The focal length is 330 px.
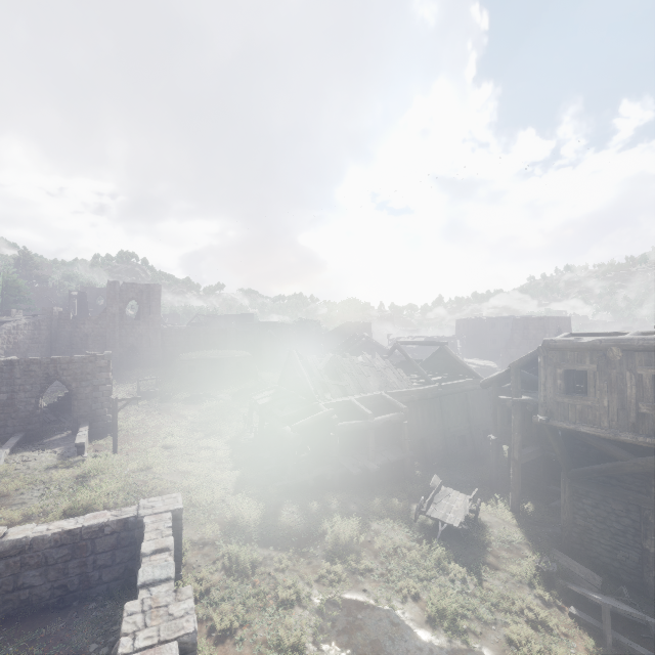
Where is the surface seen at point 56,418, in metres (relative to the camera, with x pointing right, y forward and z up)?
(-20.91, 25.30, -7.00)

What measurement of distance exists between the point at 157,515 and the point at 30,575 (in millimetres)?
3333

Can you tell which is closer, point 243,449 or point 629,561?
point 629,561

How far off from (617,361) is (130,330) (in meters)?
46.3

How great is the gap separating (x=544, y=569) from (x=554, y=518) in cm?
551

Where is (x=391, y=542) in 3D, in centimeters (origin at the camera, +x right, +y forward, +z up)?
(257, 1315, -865)

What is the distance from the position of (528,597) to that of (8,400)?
2824 cm

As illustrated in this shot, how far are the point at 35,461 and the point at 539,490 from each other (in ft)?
89.8

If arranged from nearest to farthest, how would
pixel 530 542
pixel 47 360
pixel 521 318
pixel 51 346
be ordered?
pixel 530 542 < pixel 47 360 < pixel 51 346 < pixel 521 318

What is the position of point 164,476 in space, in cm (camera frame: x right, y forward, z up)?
(-820, 1645, -748)

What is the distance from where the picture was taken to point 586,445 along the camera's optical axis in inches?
519

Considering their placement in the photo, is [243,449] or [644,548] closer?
[644,548]

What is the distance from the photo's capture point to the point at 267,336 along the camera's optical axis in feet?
168

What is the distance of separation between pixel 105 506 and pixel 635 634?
1900 centimetres

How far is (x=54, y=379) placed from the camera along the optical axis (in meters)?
21.4

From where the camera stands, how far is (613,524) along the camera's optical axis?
12.4 m

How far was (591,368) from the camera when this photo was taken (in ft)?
37.0

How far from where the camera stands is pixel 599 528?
12.7m

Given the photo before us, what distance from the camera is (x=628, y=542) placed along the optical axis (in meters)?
12.0

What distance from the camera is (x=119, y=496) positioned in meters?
14.3

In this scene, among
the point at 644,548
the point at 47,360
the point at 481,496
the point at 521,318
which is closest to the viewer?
the point at 644,548

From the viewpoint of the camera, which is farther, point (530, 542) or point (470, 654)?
point (530, 542)

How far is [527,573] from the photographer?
11922 mm
